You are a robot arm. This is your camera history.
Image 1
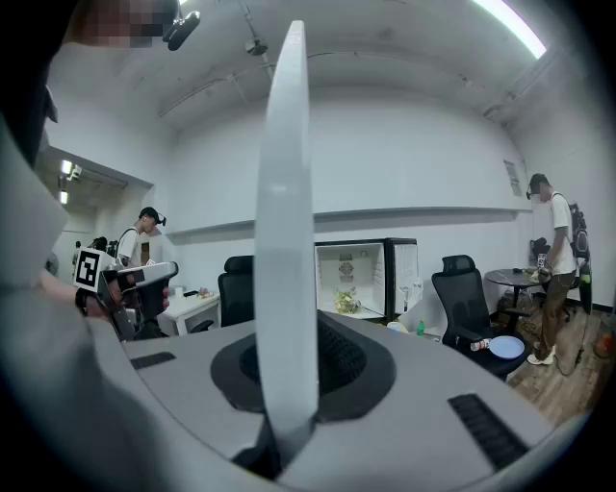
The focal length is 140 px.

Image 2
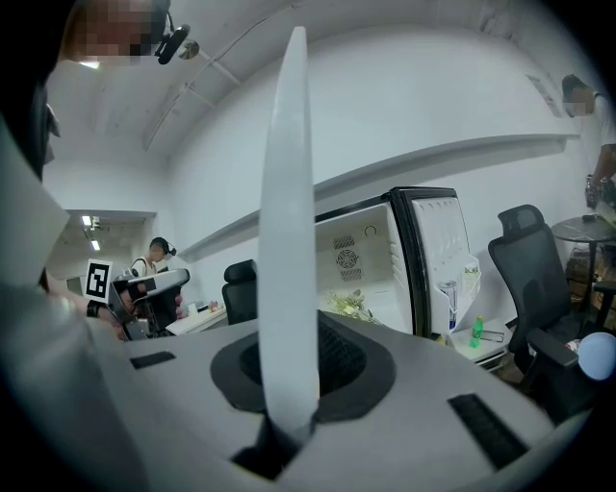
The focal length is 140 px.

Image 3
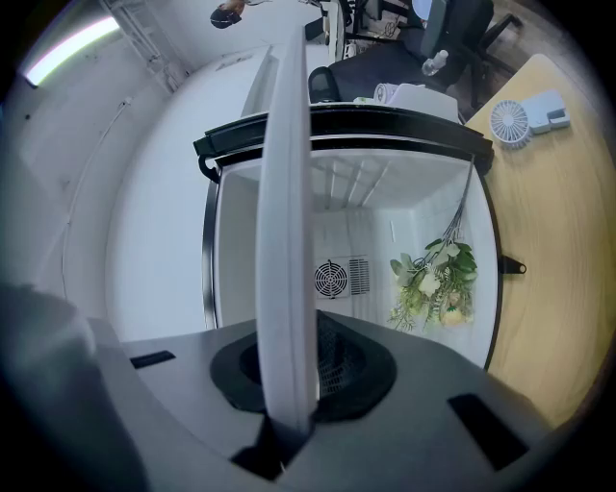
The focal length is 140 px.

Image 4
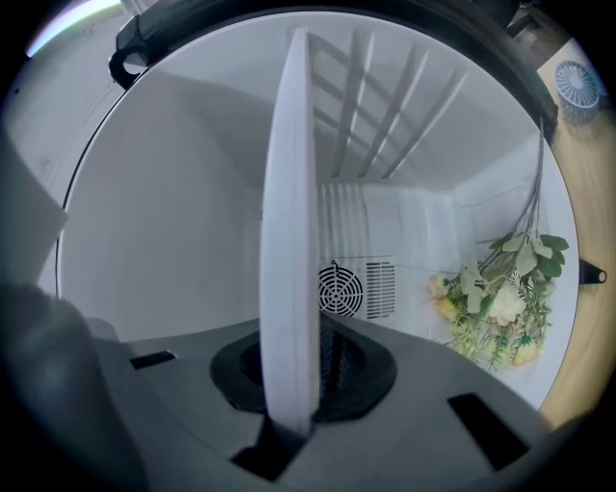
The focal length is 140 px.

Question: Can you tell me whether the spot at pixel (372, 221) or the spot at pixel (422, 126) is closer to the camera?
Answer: The spot at pixel (422, 126)

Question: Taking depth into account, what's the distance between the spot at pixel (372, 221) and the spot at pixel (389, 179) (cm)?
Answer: 6.9 cm

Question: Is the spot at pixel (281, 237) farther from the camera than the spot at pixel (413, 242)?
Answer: No

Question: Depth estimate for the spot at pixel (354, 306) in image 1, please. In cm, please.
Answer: 74.7 cm

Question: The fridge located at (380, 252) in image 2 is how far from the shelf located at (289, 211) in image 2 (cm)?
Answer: 56.7 cm

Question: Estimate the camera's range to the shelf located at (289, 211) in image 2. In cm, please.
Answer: 6.2 cm

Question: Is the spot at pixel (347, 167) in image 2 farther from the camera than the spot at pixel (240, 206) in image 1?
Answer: No

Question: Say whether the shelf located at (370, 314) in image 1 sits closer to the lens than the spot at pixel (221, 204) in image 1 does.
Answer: Yes

